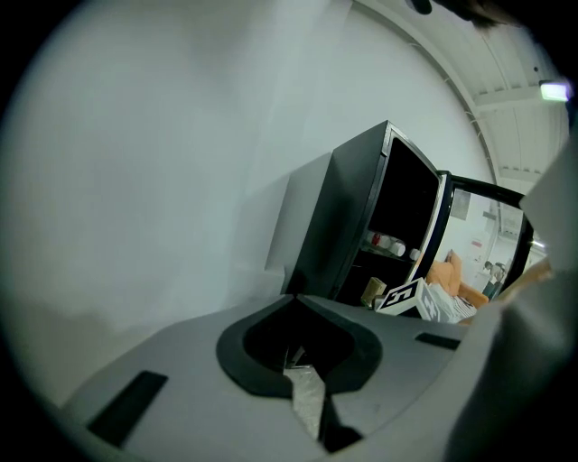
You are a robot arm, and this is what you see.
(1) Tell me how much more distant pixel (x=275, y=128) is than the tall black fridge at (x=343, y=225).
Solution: 7.7cm
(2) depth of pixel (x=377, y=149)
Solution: 30.9cm
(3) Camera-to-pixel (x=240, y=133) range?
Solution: 43.0cm
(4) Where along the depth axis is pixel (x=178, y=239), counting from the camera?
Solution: 47.8cm
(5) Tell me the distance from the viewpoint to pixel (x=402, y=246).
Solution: 40.7cm
